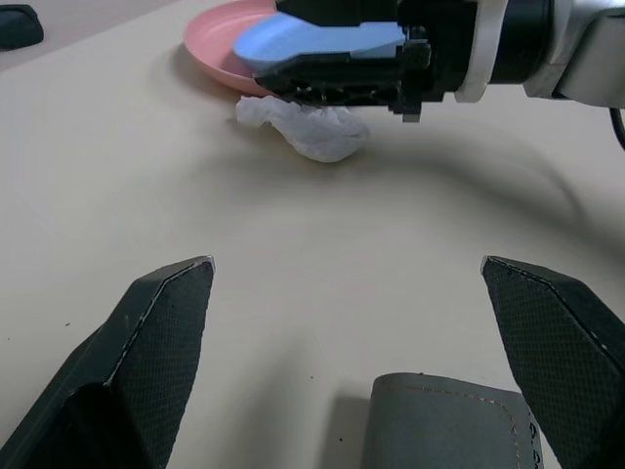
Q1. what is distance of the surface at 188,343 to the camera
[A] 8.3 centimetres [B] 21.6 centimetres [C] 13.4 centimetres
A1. A

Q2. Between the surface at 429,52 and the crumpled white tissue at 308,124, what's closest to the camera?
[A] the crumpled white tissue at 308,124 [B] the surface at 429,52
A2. B

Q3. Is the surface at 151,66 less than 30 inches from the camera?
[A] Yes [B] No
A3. A

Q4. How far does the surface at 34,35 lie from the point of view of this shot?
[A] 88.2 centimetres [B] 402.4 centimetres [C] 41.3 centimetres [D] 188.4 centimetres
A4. C

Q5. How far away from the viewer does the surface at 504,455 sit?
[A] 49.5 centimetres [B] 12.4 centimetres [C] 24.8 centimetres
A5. B

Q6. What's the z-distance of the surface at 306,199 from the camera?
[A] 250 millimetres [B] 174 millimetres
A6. A

